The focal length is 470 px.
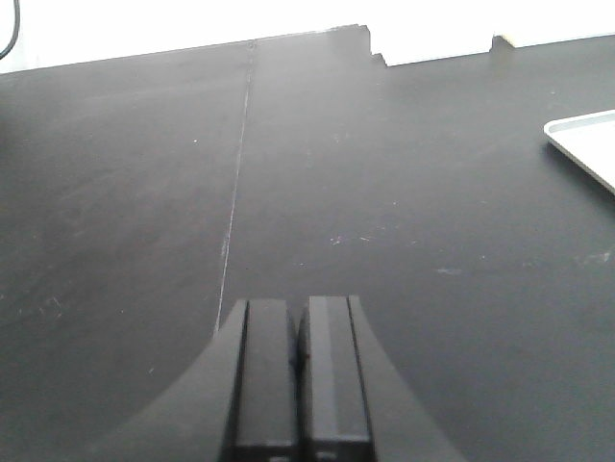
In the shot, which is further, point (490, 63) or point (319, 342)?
point (490, 63)

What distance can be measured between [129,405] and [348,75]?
465mm

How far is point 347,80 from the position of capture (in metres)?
0.58

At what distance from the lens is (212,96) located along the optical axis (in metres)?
0.60

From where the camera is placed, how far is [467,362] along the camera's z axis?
0.823ft

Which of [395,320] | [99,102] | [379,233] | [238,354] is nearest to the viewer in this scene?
[238,354]

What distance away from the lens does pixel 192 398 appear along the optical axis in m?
0.08

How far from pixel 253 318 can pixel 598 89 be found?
1.662 feet

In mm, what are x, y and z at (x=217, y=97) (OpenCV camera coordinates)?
(-102, -143, 591)

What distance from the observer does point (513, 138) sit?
0.42m

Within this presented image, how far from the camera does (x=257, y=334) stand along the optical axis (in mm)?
99

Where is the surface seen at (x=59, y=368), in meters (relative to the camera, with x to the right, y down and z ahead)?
(-0.142, 0.092, 0.280)

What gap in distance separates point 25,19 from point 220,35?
0.30 meters

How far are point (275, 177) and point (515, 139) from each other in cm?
21.6

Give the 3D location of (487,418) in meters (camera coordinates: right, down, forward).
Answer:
(0.089, 0.098, 0.226)

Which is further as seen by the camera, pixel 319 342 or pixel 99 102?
pixel 99 102

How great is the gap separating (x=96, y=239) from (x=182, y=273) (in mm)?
95

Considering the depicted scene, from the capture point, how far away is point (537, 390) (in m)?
0.23

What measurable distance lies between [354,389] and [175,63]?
71.9cm

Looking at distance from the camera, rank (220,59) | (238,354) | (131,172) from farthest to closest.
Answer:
(220,59) > (131,172) > (238,354)

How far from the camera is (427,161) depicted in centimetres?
41.1

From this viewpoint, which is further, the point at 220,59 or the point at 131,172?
the point at 220,59

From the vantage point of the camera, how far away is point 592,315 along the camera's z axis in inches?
10.41
